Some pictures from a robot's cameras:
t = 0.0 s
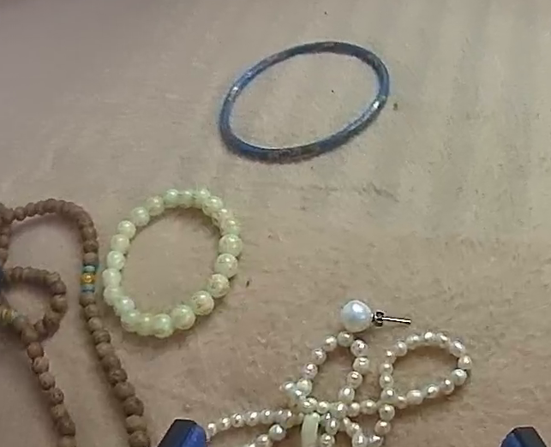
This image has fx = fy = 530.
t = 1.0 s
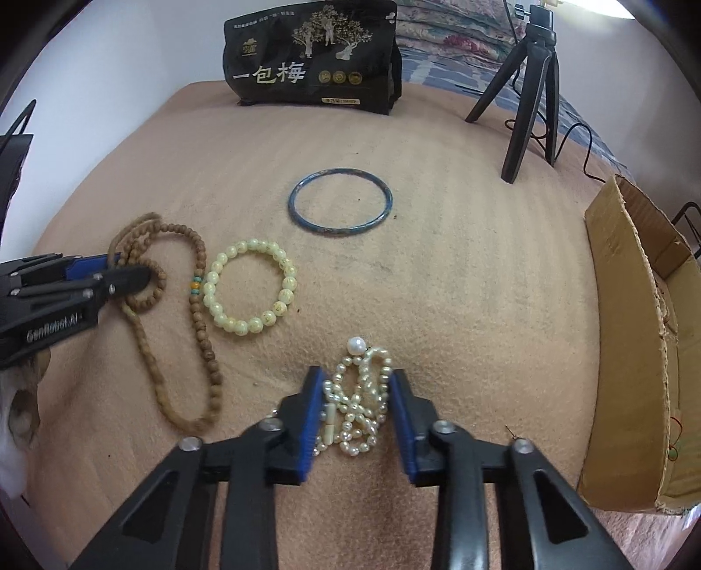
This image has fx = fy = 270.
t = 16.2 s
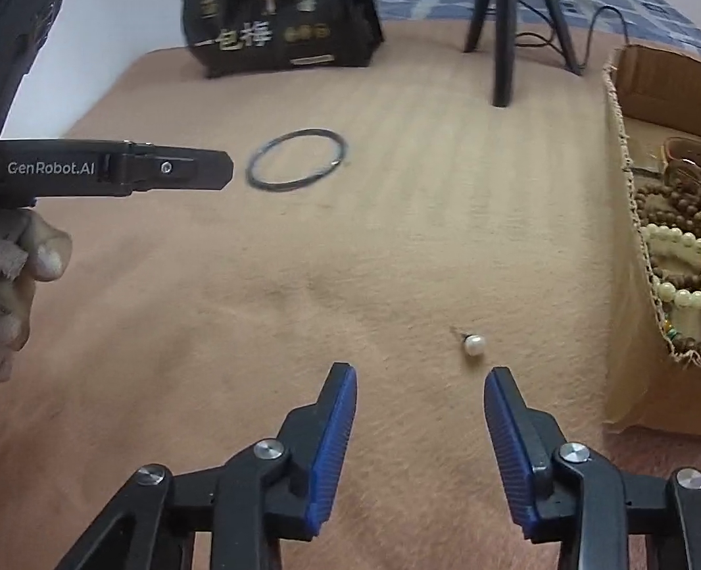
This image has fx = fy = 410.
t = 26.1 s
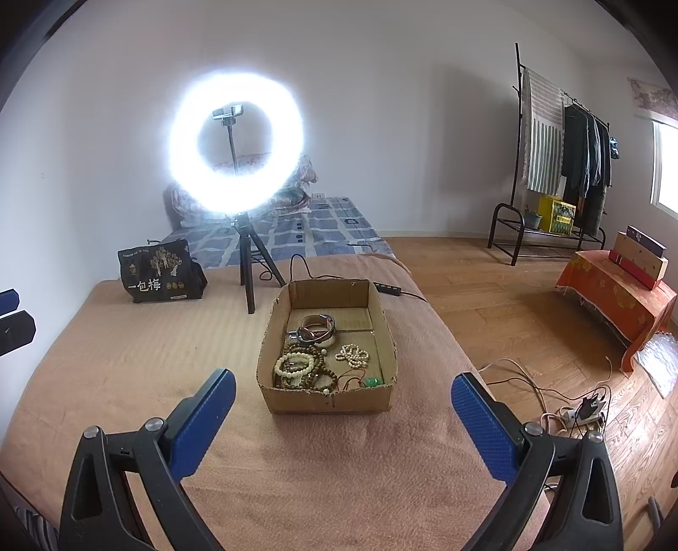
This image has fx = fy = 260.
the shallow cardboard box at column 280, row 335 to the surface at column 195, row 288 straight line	0.28 m
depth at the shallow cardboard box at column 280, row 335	0.42 m
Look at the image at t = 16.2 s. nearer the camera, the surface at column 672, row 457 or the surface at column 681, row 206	the surface at column 672, row 457
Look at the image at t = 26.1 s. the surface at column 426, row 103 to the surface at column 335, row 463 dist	1.99 m
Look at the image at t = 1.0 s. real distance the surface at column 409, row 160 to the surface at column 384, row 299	0.14 m
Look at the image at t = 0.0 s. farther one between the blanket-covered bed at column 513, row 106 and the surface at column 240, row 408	the blanket-covered bed at column 513, row 106
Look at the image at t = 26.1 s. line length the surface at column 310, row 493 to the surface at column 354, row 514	0.05 m
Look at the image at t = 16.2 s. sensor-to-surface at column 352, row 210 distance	0.23 m
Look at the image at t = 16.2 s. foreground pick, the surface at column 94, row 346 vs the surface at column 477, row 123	the surface at column 94, row 346
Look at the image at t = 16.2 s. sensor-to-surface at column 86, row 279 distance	0.24 m
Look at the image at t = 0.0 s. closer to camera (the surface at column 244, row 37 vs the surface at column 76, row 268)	the surface at column 76, row 268
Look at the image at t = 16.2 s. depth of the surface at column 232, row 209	0.25 m
